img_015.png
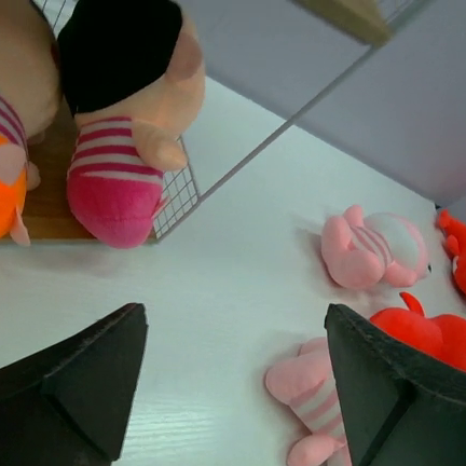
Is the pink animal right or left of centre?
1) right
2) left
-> 1
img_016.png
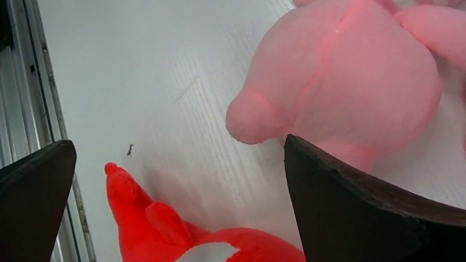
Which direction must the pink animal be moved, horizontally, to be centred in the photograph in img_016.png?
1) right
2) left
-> 2
